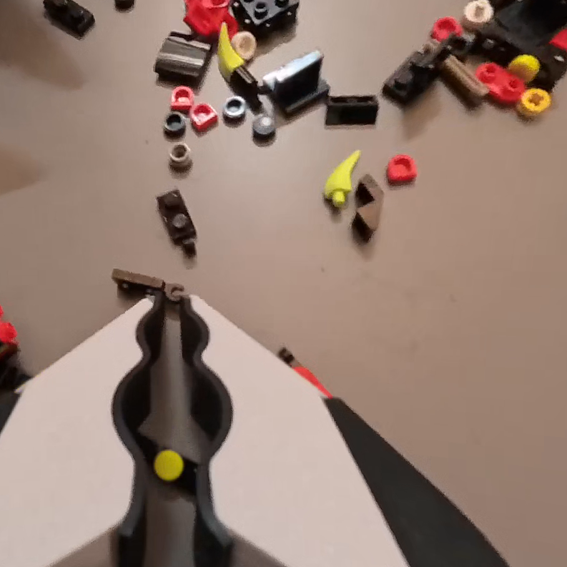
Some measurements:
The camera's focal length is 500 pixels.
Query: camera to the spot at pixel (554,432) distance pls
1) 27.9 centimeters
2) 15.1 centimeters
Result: 2) 15.1 centimeters
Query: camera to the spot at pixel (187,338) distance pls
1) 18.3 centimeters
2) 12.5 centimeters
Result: 2) 12.5 centimeters
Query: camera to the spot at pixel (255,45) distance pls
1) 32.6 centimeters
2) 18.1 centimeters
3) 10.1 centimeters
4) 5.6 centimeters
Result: 2) 18.1 centimeters
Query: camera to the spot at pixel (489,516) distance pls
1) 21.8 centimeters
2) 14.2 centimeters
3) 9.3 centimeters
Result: 2) 14.2 centimeters
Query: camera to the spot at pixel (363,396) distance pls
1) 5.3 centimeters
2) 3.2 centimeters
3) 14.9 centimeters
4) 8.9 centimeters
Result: 3) 14.9 centimeters
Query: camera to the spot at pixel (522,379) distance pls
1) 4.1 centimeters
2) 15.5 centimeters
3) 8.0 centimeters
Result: 2) 15.5 centimeters
